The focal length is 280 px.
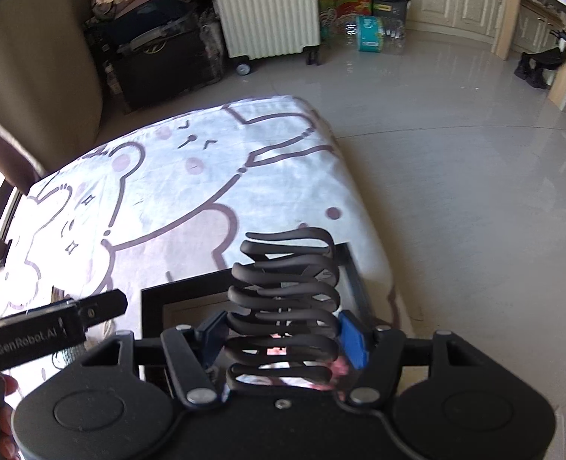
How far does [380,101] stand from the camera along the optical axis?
2.529 ft

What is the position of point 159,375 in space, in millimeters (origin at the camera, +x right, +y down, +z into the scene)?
(-102, 117, 189)

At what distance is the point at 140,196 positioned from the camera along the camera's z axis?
0.401 metres

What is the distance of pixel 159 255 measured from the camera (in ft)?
1.098

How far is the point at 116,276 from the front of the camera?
1.065ft

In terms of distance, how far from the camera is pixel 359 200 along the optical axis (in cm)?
37.1

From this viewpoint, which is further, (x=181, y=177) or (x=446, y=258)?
(x=446, y=258)

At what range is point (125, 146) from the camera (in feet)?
1.580

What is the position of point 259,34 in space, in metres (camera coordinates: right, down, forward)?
(-0.087, -0.720, 0.833)

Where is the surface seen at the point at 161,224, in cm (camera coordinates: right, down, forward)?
(-16.9, -0.9, 36.2)

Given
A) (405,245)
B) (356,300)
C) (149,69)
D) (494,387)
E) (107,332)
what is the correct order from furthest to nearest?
(149,69)
(405,245)
(107,332)
(356,300)
(494,387)

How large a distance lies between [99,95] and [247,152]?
923mm

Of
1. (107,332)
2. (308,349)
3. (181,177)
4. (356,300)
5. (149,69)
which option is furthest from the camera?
(149,69)

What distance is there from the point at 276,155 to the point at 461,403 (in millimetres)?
399

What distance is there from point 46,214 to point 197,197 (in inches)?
15.08

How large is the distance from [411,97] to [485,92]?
1.400 feet

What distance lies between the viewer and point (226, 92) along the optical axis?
884 mm

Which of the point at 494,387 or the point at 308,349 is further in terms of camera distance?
the point at 308,349

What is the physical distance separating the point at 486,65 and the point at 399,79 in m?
0.752

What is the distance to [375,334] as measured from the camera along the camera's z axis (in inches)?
3.57

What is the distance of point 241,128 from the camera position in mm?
460

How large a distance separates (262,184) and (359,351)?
31.1cm
